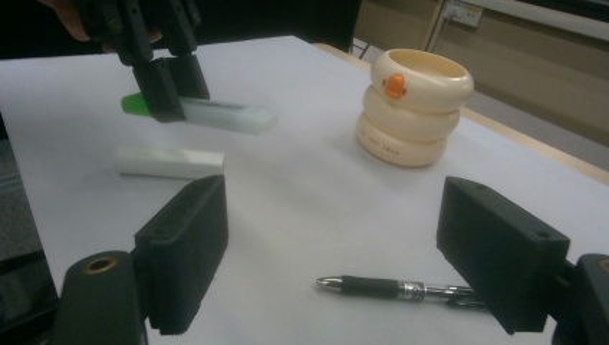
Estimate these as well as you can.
### What's the distance to the white stick at <170, 161> from the camera position (m)? Round it. Digits only.
0.26

### Could you tell me how far apart the white stick at <170, 161> and the surface at <494, 137> really are (m)? Round it. Digits only.
0.41

### Is the surface at <127, 98> nearer the camera than the surface at <494, 137>, or is it the reverse?
surface at <127, 98>

### i need the depth for the surface at <500, 314>
In m, please. Round it. Digits only.
0.07

### How far are the surface at <287, 325> and the surface at <500, 314> from each other (m)? Round it. Digits only.
0.14

### Estimate the real-world distance between the surface at <408, 292> and the surface at <257, 141>. In m, please. Round it. Digits only.
0.21

### How far is the surface at <582, 33> from where the picture was taken (m)? Round it. Digits only.
1.24

### Find the depth of the surface at <408, 292>. In m, please. Round it. Digits only.
0.21

